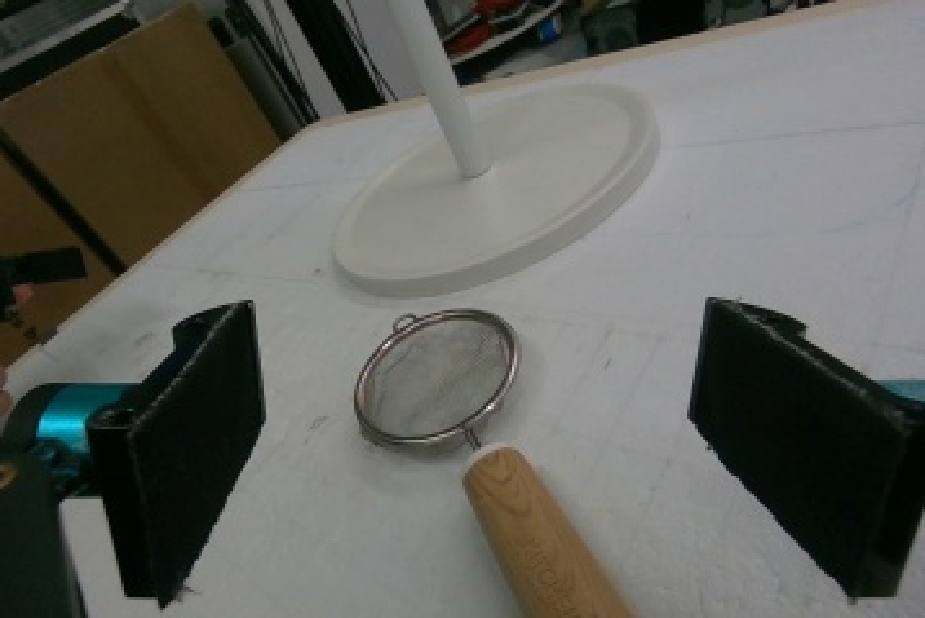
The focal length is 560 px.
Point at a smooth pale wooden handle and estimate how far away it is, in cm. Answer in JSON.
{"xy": [561, 585], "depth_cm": 13.2}
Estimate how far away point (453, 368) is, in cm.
23.9
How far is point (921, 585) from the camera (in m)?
0.118
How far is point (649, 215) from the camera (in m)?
0.256
